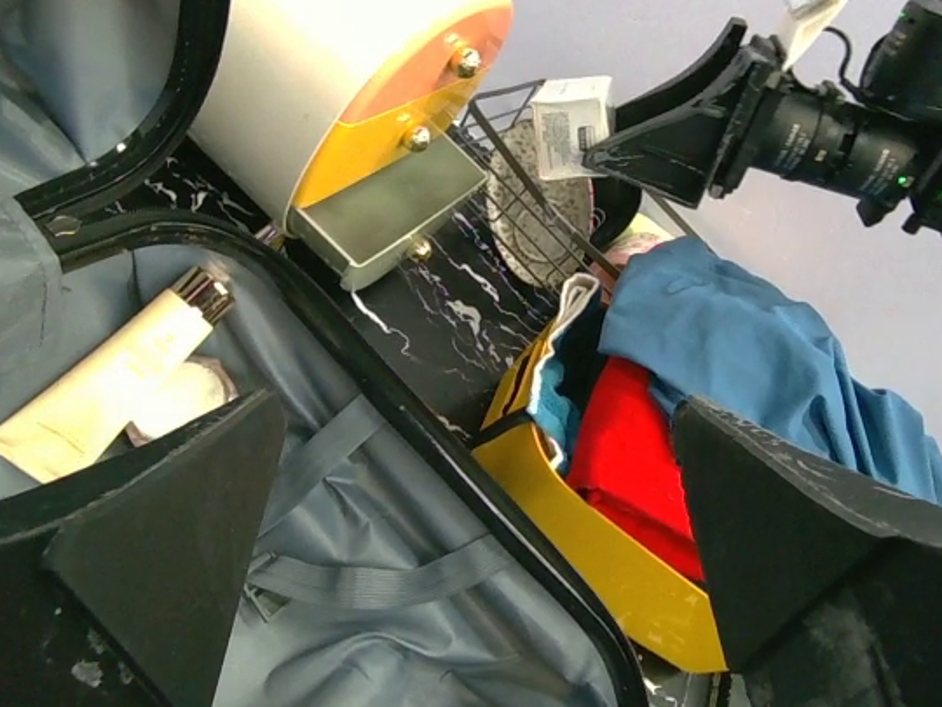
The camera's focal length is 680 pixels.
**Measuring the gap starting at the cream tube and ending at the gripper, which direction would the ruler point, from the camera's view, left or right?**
right

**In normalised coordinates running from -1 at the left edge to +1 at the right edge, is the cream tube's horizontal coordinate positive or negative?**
negative

